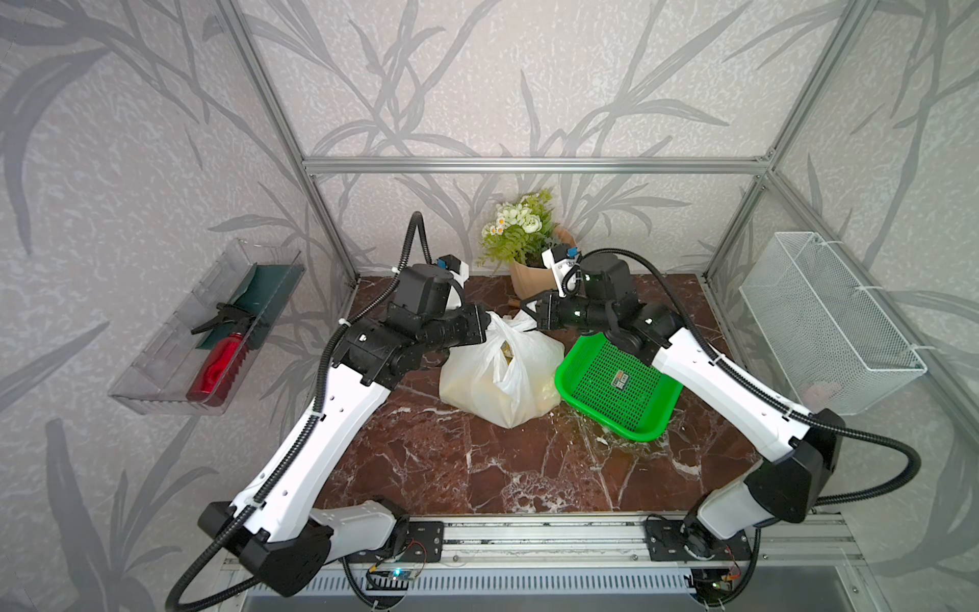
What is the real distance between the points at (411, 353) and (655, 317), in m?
0.34
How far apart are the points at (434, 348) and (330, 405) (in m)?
0.16
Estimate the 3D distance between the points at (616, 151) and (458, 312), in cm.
64.9
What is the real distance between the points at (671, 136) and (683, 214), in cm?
25.6
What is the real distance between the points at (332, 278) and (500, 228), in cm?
61.4
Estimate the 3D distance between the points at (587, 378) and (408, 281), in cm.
64.6
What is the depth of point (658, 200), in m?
1.07
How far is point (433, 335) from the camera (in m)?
0.52
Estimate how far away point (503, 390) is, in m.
0.75
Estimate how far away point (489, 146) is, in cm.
94.7
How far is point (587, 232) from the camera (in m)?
1.16
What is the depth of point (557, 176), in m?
1.02
